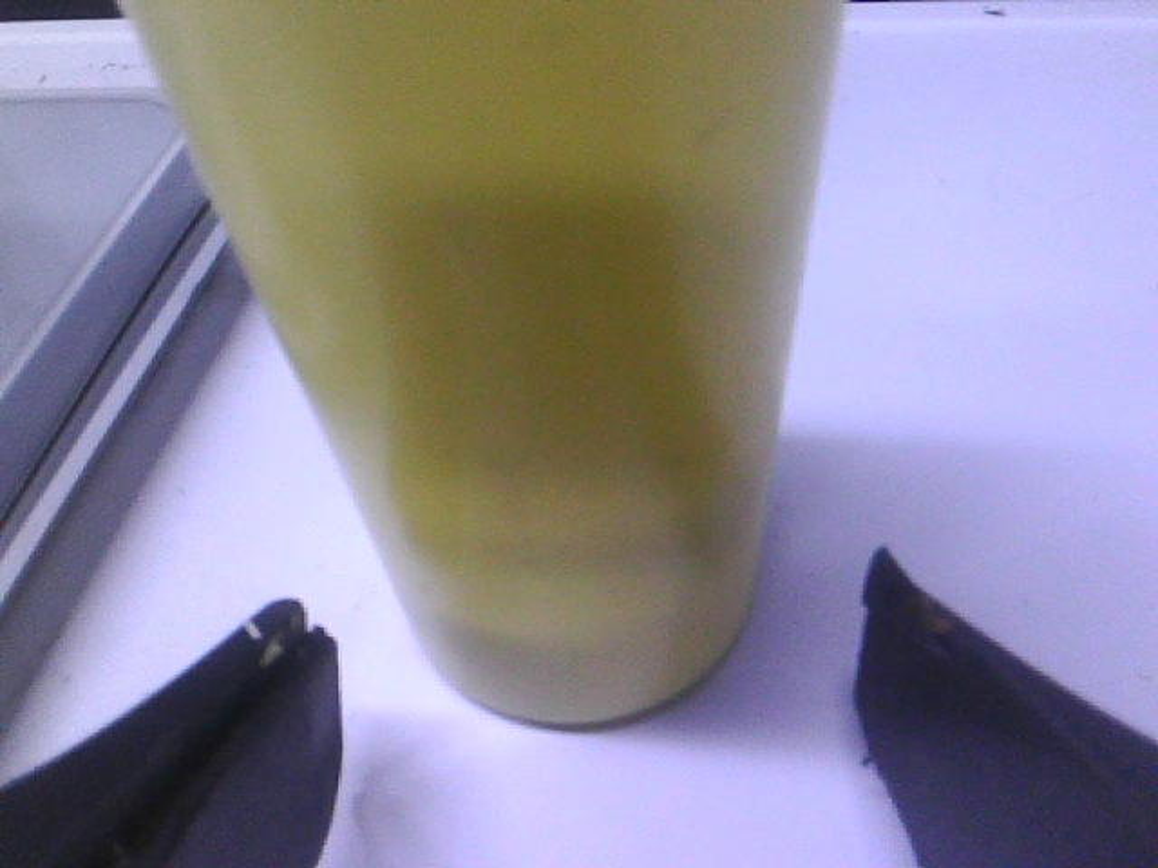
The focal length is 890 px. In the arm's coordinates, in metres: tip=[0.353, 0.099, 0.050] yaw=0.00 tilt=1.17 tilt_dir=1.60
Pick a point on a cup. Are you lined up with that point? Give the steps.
Cup: pixel (516, 217)
Going straight down, the gripper lands at: (596, 657)
Gap right in the image ≈ -0.001 m
Gap up in the image ≈ -0.005 m (as if seen from straight overhead; perspective puts the point's pixel above the landing spot)
Image right, in the arm's axes = (cos(yaw), sin(yaw)) = (cos(0.00), sin(0.00)) = (1.000, 0.000)
Image up, in the arm's axes = (-sin(yaw), cos(yaw)) = (0.000, 1.000)
Move = gap right * image right + gap up * image up = -0.001 * (1.000, 0.000) + (-0.005) * (0.000, 1.000) = (-0.001, -0.005) m
New position = tip + move = (0.353, 0.099) + (-0.001, -0.005) = (0.352, 0.094) m
Distance to move = sqrt((-0.001)^2 + (-0.005)^2) = 0.005 m
Lined up (within 0.02 m)? 0.005 < 0.02, so yes
